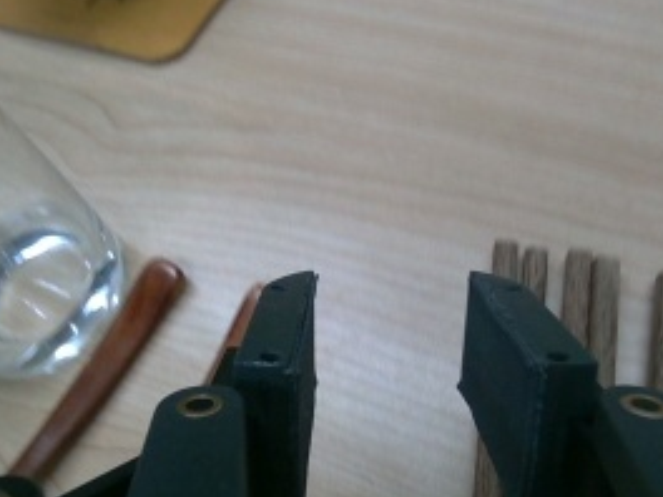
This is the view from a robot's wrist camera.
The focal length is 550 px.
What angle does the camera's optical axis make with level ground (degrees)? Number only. 58
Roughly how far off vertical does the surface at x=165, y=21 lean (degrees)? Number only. 89
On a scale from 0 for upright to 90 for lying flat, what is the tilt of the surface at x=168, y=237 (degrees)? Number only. 90
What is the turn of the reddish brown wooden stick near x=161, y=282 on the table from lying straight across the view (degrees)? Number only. 60
